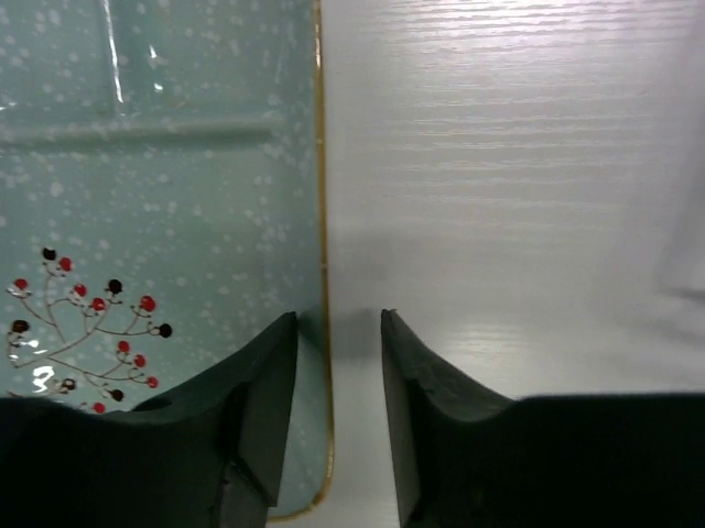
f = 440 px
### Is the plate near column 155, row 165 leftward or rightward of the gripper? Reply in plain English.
Horizontally, the plate near column 155, row 165 is offset from the gripper to the left.

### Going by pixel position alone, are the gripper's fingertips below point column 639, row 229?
Yes.

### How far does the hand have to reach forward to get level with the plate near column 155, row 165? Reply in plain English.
In the gripper's forward direction, the gap from the tips to the plate near column 155, row 165 measures 4.0 cm.

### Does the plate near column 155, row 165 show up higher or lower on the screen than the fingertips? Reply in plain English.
In the photo, the plate near column 155, row 165 appears higher than the fingertips.

